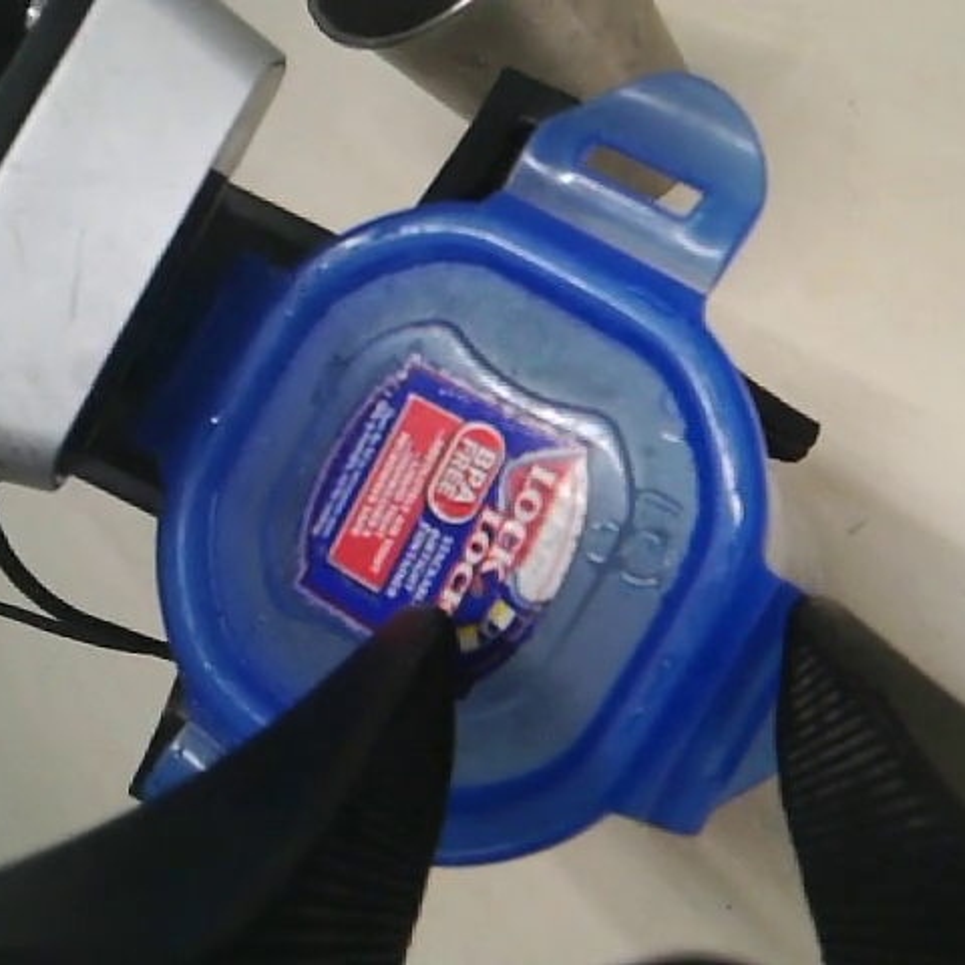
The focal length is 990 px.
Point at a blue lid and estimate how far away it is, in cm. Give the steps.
Position in the image: (487, 417)
Edges: (455, 206), (481, 859)
Size in the image = √((481 − 455)² + (859 − 206)²) = 654 px
True size ≈ 8.5 cm
Depth = focal length × true size / size in the image = 990 × 8.5 / 654 = 12.9 cm
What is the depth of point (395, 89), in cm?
43.7
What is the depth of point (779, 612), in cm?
11.9
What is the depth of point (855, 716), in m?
0.089
